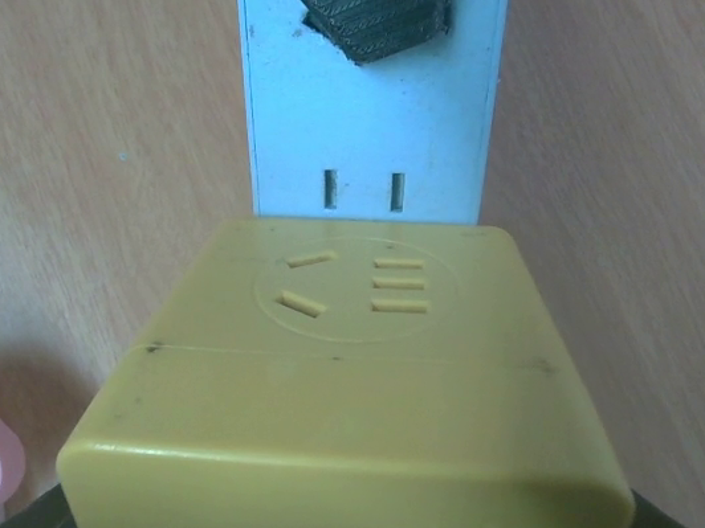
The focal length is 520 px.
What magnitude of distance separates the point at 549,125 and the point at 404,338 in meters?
0.217

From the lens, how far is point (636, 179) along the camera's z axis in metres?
0.254

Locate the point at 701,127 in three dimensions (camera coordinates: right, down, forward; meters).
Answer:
(0.175, -0.069, 0.264)

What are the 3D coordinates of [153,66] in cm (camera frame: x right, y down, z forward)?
(-8.7, -8.6, 22.3)

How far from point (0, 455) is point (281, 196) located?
0.429 feet

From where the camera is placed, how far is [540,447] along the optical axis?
52mm

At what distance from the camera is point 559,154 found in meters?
0.249

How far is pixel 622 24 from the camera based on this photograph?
0.870 ft

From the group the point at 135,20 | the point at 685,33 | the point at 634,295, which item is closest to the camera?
the point at 135,20

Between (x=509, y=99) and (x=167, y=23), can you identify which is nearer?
(x=167, y=23)

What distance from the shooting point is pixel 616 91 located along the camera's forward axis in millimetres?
259

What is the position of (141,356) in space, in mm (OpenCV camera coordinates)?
(-26, 11, 63)

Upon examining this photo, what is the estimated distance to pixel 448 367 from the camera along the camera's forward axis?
62mm

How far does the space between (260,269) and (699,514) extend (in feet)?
0.838

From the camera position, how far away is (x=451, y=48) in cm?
8.8

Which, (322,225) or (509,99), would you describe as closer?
(322,225)

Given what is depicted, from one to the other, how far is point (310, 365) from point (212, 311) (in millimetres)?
18

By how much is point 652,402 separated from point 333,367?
232 mm

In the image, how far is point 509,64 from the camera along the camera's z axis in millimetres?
251

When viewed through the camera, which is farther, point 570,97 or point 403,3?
point 570,97

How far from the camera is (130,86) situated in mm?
221

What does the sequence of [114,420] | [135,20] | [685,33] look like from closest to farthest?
[114,420] → [135,20] → [685,33]

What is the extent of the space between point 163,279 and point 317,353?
166 millimetres
